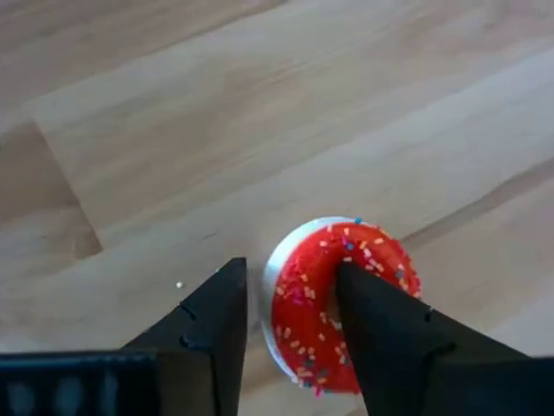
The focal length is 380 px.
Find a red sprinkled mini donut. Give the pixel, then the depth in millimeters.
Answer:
(367, 257), 92 millimeters

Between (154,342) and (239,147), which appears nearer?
(154,342)

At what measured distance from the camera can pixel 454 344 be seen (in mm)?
63

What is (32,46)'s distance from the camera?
0.09 m

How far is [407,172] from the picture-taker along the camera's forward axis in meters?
0.11

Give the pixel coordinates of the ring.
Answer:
[298, 303]

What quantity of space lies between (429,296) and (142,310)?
0.282 ft

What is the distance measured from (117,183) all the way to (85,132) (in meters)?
0.01

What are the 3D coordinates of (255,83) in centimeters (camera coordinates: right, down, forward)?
(-0.6, -3.3, 10.0)

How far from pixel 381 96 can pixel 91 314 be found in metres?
0.10

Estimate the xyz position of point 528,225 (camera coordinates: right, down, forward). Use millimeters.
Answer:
(81, 6, 122)

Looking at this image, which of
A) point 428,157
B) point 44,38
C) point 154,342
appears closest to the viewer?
point 154,342

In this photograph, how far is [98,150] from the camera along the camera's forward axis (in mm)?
92

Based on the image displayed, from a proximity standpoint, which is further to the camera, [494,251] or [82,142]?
[494,251]

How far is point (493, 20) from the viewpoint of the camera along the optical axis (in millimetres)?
112

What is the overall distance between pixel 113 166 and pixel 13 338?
4.9cm

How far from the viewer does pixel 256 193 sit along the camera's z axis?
10.2 centimetres

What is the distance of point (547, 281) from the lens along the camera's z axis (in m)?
0.13

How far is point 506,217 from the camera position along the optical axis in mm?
120
